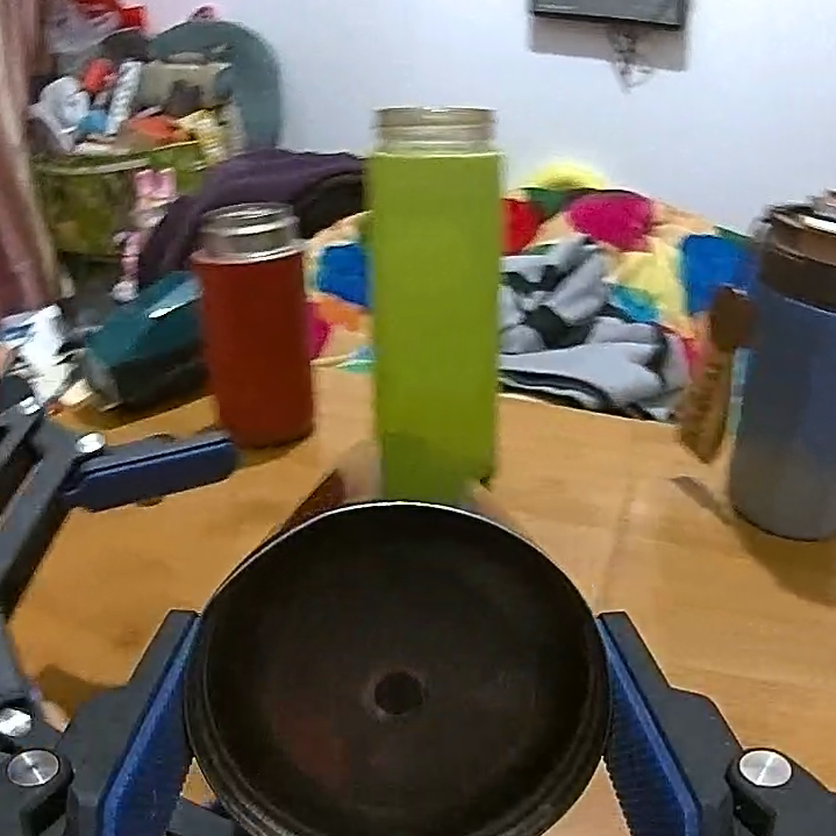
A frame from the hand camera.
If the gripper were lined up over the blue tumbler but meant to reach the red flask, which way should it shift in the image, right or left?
left
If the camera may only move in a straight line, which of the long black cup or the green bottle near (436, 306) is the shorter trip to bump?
the long black cup
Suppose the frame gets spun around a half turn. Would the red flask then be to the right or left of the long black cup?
right
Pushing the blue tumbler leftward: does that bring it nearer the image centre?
yes
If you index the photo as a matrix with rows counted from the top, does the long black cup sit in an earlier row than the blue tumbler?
no
